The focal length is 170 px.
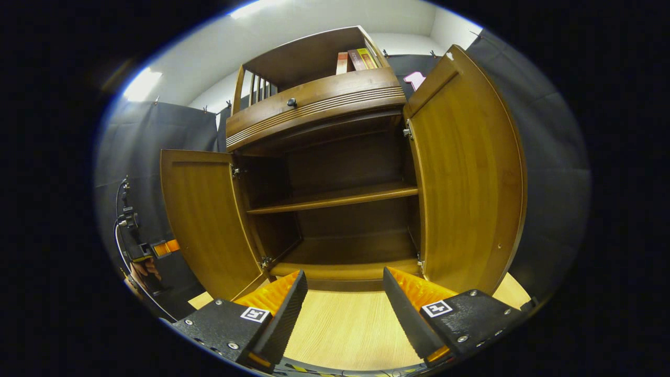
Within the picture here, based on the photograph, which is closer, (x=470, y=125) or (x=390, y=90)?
(x=470, y=125)

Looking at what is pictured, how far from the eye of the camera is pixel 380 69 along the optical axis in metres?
0.331

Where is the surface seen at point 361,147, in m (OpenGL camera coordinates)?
(0.114, 0.233, -0.742)

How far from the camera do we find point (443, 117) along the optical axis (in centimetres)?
18.4

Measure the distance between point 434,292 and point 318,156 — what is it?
2.576 ft

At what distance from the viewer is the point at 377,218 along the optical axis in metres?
0.782

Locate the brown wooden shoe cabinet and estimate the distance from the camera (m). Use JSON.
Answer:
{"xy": [314, 101], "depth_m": 0.387}

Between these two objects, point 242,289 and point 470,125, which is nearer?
point 470,125

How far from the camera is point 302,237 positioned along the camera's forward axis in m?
0.892

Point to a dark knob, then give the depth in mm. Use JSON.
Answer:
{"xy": [291, 102], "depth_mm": 381}

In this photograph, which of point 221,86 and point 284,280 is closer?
point 284,280

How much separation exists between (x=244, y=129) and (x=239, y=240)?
1.444 ft

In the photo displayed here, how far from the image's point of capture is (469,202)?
168 mm

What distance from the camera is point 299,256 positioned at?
2.265 ft

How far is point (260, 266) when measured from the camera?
0.566 m

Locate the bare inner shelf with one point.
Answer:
(335, 198)

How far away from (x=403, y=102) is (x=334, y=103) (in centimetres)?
17.6

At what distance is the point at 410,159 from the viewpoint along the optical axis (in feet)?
1.410

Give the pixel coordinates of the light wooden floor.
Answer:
(341, 335)

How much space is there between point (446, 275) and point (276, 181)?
748 mm

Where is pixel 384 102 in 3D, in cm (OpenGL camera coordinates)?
(11.6, 24.9, -34.2)
